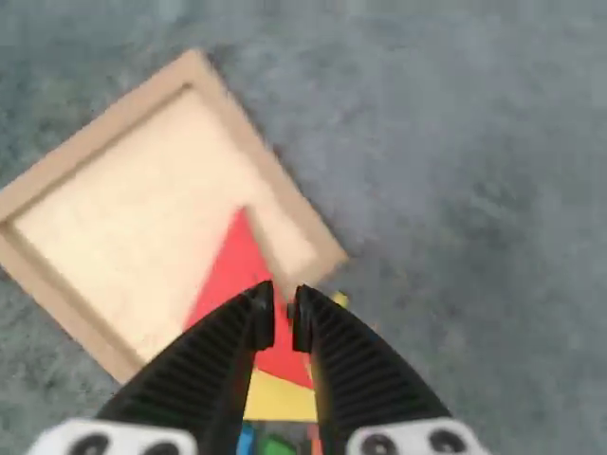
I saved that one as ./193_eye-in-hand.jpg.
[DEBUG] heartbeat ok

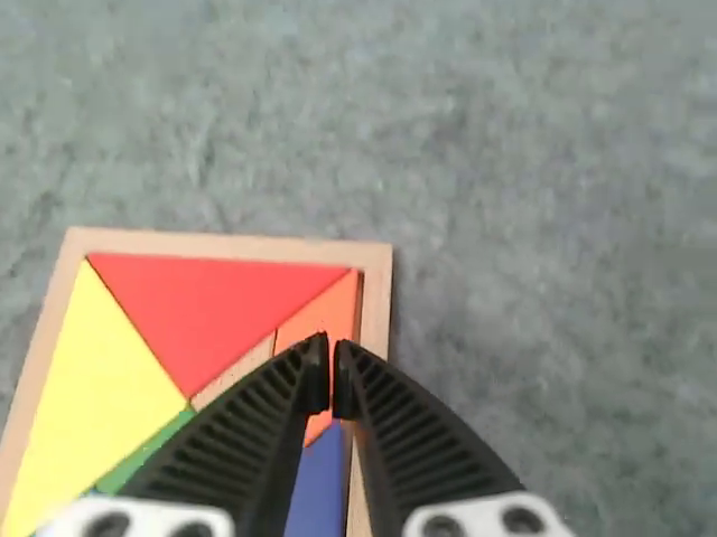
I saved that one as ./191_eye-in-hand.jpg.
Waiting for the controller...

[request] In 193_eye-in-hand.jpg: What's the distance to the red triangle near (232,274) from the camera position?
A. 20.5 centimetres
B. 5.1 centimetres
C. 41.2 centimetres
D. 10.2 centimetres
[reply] A.
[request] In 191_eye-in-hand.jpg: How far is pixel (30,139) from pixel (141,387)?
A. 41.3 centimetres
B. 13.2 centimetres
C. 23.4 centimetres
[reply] B.
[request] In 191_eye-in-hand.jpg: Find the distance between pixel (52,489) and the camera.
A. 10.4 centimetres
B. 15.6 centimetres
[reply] B.
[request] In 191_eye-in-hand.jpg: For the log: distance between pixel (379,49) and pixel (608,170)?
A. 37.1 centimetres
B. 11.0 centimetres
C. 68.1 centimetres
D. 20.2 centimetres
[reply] B.
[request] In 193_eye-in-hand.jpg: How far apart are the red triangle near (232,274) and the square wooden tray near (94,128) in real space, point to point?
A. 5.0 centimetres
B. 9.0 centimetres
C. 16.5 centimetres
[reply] B.
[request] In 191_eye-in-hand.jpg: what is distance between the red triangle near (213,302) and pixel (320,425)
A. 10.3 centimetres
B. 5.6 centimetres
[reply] B.
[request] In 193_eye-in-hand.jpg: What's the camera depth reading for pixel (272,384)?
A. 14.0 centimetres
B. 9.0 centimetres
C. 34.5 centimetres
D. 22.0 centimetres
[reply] D.
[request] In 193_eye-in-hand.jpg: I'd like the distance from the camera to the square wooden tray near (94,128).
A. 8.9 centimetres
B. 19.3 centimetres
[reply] B.
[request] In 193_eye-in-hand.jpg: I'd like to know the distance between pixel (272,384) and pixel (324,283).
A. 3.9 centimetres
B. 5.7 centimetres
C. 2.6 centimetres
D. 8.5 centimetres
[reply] B.
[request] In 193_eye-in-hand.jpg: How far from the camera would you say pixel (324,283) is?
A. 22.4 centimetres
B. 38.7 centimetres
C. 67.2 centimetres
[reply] A.
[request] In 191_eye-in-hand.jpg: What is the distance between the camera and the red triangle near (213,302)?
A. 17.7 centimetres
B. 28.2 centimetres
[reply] A.
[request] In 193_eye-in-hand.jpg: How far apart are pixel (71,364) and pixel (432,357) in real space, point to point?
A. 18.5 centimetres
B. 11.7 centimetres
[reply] A.
